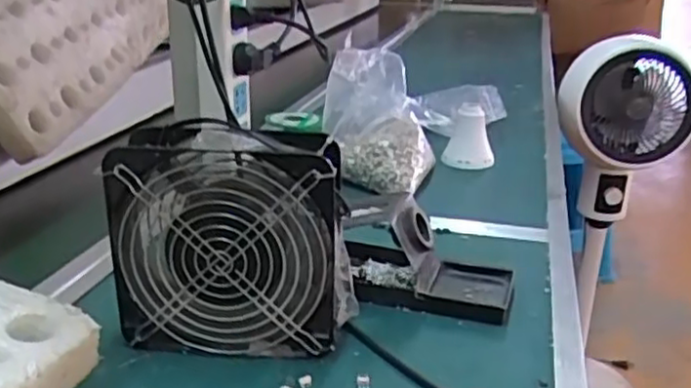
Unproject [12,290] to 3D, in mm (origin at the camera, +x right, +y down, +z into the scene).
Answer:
(-199, 57, 418)

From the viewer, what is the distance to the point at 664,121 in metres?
1.324

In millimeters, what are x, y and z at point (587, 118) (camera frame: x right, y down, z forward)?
(446, -140, 1296)

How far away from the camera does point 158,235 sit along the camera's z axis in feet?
1.495

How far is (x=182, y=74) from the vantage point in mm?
667

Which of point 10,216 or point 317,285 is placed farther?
point 10,216

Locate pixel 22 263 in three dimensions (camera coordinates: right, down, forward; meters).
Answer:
(-0.353, 0.076, 0.769)

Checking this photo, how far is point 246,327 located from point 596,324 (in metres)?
1.546

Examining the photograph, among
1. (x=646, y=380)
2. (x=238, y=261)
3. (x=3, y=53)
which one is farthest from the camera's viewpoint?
(x=646, y=380)

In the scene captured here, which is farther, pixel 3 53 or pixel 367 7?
pixel 367 7

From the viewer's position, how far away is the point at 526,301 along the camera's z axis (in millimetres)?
563

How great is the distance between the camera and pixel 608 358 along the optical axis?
1.740 meters

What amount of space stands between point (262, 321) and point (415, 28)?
1.977 meters

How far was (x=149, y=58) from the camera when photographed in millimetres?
1072

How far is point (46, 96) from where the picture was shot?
778mm

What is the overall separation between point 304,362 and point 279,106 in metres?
0.777

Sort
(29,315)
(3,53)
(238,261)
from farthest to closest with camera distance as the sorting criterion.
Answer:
(3,53) > (238,261) > (29,315)

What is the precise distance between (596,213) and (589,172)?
108 millimetres

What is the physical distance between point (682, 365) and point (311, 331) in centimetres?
157.6

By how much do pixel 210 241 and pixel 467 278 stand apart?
23.2 centimetres

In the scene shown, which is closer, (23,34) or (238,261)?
(238,261)

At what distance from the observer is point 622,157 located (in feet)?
4.393

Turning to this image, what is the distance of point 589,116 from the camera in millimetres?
1295
